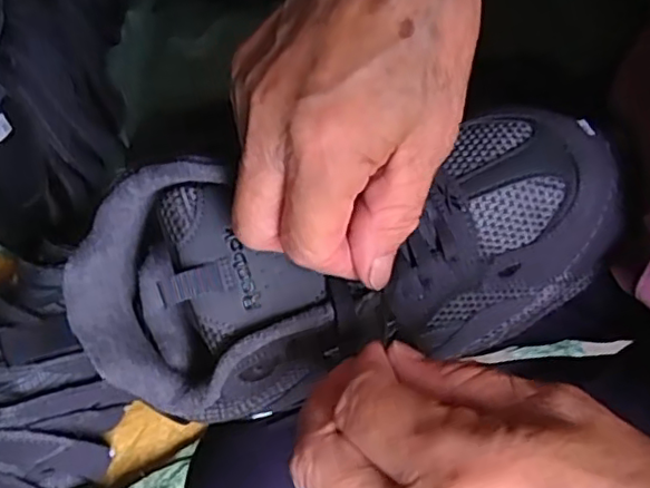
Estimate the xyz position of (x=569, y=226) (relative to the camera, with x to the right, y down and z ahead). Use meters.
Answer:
(0.111, -0.008, 0.304)

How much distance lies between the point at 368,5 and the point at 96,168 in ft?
2.165

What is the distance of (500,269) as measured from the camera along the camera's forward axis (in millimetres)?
303

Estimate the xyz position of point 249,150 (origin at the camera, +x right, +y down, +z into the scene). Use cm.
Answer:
(-2.6, -3.2, 23.3)

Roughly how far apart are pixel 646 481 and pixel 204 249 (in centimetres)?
17.5

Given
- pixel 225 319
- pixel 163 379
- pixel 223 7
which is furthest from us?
pixel 223 7

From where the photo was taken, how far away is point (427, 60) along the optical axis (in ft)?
0.708

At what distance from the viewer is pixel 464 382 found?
0.221 m

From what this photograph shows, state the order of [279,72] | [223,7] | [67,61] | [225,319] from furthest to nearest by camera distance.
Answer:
[223,7], [67,61], [225,319], [279,72]

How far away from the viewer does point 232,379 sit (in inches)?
10.79

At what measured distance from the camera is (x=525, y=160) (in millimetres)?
297

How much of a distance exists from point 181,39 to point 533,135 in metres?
0.748

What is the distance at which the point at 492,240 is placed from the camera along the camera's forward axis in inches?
11.74

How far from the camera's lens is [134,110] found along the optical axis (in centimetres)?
87.0

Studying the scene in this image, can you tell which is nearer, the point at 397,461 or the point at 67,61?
the point at 397,461

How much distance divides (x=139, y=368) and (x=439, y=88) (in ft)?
0.575

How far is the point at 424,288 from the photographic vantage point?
28.8cm

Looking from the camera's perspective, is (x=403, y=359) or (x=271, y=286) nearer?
(x=403, y=359)

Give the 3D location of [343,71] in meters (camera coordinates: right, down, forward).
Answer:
(0.006, -0.054, 0.210)

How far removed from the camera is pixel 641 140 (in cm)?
32.8

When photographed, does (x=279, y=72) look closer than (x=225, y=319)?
Yes

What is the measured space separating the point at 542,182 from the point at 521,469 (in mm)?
154
